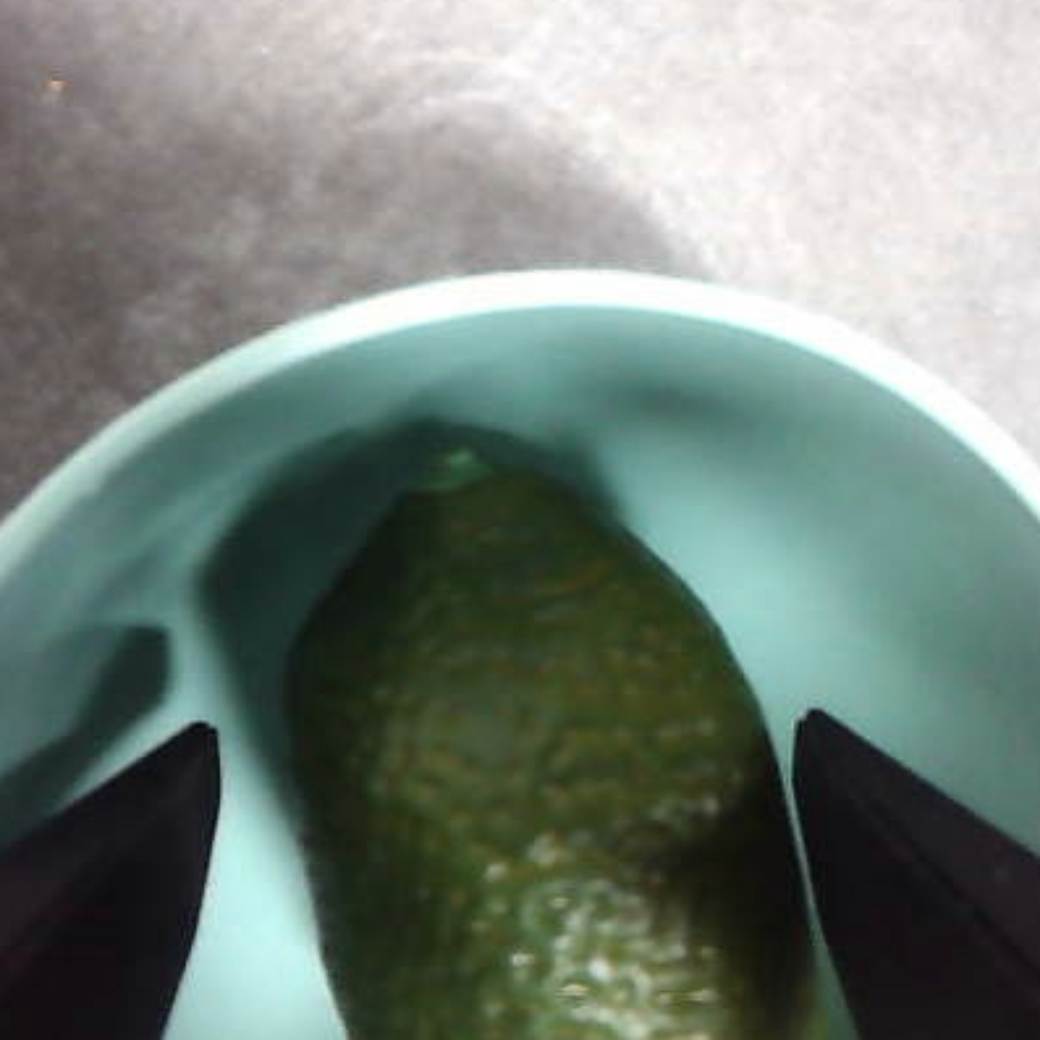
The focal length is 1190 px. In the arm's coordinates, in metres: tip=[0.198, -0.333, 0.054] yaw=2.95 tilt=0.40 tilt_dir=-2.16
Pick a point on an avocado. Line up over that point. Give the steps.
Avocado: at (548, 823)
Where the gripper would land: (521, 751)
Offset right in the image ~ -0.002 m
Offset up in the image ~ 0.001 m
Image right, in the arm's axes = (cos(yaw), sin(yaw)) = (cos(2.95), sin(2.95)) = (-0.982, 0.190)
Image up, in the arm's axes = (-sin(yaw), cos(yaw)) = (-0.190, -0.982)
Move = offset right * image right + offset up * image up = -0.002 * (-0.982, 0.190) + 0.001 * (-0.190, -0.982) = (0.002, -0.001) m
New position = tip + move = (0.198, -0.333) + (0.002, -0.001) = (0.200, -0.334) m
Length of the move = sqrt(0.002**2 + (-0.001)**2) = 0.002 m
Lined up to begin with (within 0.02 m)? 0.002 < 0.02, so yes
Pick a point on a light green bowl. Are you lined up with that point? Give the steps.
Light green bowl: at (897, 575)
Where the gripper would land: (521, 751)
Offset right in the image ~ 0.042 m
Offset up in the image ~ 0.018 m
Image right, in the arm's axes = (cos(yaw), sin(yaw)) = (cos(2.95), sin(2.95)) = (-0.982, 0.190)
Image up, in the arm's axes = (-sin(yaw), cos(yaw)) = (-0.190, -0.982)
Move = offset right * image right + offset up * image up = 0.042 * (-0.982, 0.190) + 0.018 * (-0.190, -0.982) = (-0.045, -0.010) m
New position = tip + move = (0.198, -0.333) + (-0.045, -0.010) = (0.153, -0.343) m
Length of the move = sqrt((-0.045)**2 + (-0.010)**2) = 0.046 m
Lined up (within 0.02 m)? 0.046 >= 0.02, so no
